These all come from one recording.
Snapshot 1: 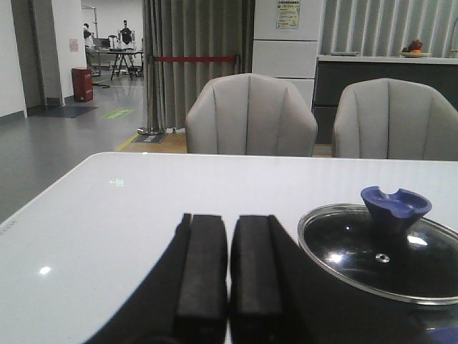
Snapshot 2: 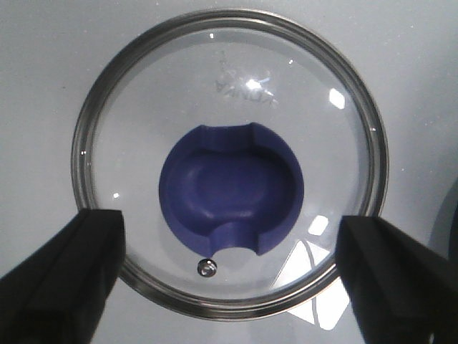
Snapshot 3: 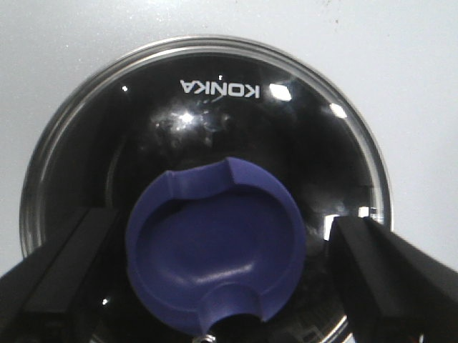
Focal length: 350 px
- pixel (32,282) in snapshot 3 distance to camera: 0.08 m
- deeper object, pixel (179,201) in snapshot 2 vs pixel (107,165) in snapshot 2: Pixel (107,165) in snapshot 2
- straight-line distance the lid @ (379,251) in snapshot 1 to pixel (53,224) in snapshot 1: 0.46 m
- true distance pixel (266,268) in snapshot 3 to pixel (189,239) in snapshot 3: 0.03 m
